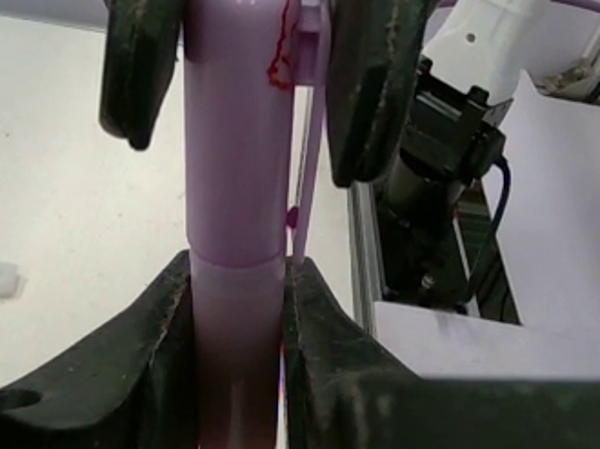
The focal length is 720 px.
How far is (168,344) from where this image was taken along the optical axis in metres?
0.097

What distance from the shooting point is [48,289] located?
0.495 meters

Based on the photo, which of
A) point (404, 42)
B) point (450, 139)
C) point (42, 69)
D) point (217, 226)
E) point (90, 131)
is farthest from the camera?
point (42, 69)

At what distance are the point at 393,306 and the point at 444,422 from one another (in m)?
0.524

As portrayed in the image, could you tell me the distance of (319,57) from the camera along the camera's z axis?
92 mm

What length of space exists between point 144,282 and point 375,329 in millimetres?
172

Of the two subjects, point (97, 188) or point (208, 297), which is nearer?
point (208, 297)

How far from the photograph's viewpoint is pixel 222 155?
92 mm

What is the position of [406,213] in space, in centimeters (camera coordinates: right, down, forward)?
(8.7, -0.9, 59.5)

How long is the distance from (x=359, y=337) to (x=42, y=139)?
0.563m

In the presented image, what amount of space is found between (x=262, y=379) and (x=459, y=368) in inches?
18.28

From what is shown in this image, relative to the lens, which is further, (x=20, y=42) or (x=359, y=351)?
(x=20, y=42)

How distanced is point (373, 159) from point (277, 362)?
1.13 inches

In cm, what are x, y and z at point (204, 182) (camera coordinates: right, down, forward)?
(-1.3, -0.6, 9.6)

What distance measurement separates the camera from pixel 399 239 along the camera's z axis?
599 millimetres

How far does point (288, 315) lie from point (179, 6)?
51 millimetres

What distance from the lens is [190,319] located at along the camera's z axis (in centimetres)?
10.5

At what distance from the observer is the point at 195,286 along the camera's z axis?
11.1 centimetres

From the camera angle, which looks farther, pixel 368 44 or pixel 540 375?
pixel 540 375

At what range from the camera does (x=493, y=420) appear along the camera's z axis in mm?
34

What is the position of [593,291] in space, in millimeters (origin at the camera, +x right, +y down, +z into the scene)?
(249, 57, 617)

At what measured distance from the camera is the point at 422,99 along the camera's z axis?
20.43 inches

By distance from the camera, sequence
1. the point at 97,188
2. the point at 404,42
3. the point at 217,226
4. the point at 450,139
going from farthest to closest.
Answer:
the point at 97,188 > the point at 450,139 > the point at 217,226 > the point at 404,42
